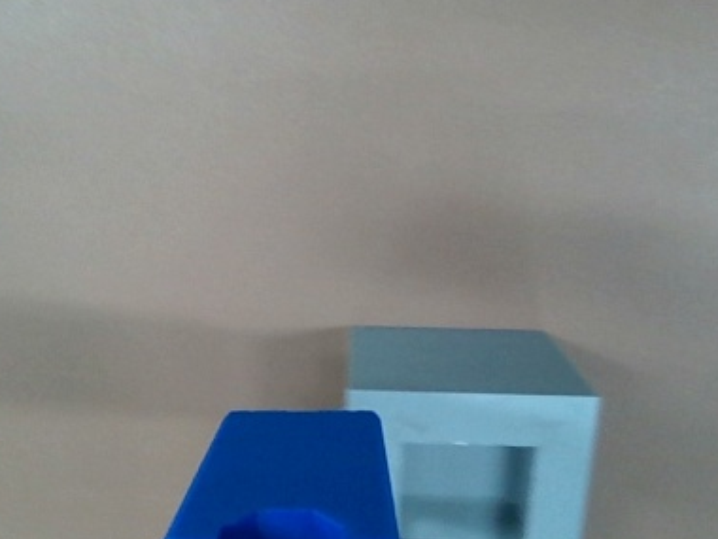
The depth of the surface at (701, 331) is 13.2 inches.
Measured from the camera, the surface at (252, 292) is 12.9 inches away.
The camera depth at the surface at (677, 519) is 14.0 inches.
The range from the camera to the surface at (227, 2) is 11.9 inches.
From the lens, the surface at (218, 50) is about 12.0 inches away.
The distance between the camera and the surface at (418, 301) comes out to 13.0 inches.
